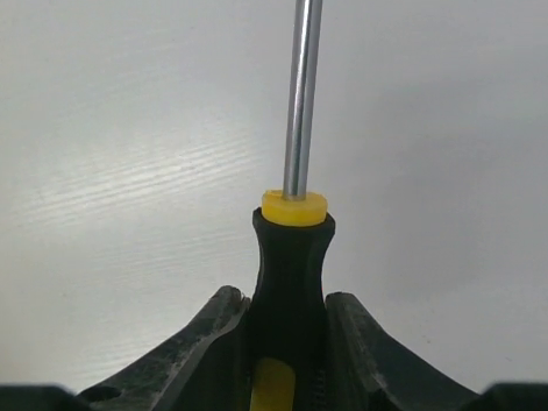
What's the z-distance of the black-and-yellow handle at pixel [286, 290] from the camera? Looks like 4.7 inches.
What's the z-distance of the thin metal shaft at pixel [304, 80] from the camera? Looks like 5.1 inches.
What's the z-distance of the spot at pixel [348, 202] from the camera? Looks like 13.7 inches.
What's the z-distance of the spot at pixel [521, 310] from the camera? Looks like 14.0 inches.
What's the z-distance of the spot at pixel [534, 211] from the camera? Looks like 13.7 inches.
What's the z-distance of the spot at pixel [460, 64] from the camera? Looks like 13.2 inches.
